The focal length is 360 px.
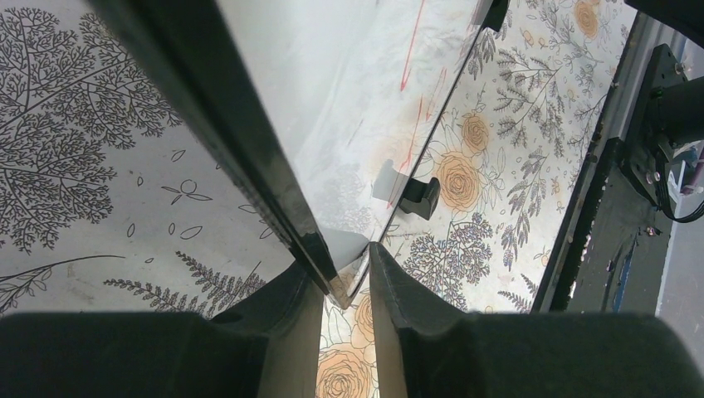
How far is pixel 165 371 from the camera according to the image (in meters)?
0.03

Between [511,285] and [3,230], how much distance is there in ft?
0.91

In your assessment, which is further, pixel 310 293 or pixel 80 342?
pixel 310 293

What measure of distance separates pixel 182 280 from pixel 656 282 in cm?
42.2

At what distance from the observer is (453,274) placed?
0.754 ft

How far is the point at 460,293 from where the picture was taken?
0.23 m

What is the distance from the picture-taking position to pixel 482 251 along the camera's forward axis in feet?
0.80

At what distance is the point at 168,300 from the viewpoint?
0.15m

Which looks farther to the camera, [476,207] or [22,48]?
[476,207]

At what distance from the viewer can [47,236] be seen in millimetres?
136

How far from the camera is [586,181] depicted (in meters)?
0.32

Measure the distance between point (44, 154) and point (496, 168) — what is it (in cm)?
25.8

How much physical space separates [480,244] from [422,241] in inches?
1.97

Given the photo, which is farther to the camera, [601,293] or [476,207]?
[601,293]

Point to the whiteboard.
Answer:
[332,99]

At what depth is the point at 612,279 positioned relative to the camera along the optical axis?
31.5 centimetres

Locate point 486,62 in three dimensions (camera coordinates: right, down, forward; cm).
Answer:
(10.1, -10.8, 27.2)

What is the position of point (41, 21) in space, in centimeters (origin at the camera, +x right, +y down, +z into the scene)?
(-12.6, -7.3, 14.3)
